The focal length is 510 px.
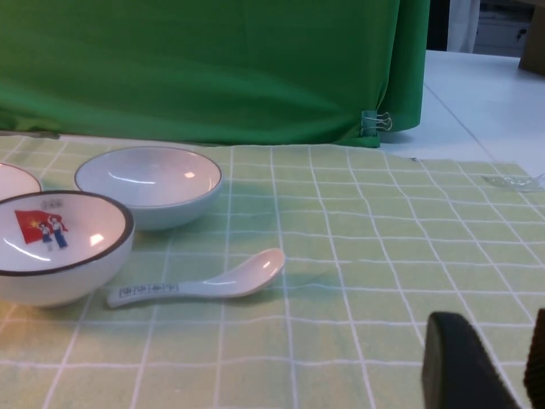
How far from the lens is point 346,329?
0.352 meters

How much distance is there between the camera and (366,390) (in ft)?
0.998

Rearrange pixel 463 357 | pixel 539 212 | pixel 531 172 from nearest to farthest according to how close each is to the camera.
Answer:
pixel 463 357 → pixel 539 212 → pixel 531 172

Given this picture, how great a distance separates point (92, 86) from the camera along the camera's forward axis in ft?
2.129

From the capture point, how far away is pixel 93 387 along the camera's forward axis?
305 millimetres

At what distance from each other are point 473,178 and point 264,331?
349 mm

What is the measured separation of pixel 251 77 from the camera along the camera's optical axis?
644 millimetres

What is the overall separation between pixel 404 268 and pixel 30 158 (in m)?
0.417

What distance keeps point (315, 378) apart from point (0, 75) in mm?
546

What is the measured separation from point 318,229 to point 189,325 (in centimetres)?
16.4

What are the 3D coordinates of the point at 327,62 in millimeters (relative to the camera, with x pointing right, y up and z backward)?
(68, 175, -637)

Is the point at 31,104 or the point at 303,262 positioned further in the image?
the point at 31,104

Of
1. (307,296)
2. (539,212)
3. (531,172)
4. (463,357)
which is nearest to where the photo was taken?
(463,357)

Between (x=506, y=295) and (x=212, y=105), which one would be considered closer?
(x=506, y=295)

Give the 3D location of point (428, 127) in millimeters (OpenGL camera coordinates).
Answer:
(222, 110, -722)

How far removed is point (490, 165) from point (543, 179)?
2.44 inches

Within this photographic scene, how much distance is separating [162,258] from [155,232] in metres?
0.043

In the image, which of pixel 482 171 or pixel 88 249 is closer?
pixel 88 249

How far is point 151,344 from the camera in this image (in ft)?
1.104

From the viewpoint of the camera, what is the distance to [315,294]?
0.385 m

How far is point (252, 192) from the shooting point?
53.3 centimetres

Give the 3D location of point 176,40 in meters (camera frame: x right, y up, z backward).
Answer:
(-0.113, 0.193, -0.624)

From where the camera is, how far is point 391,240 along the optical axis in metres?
0.457
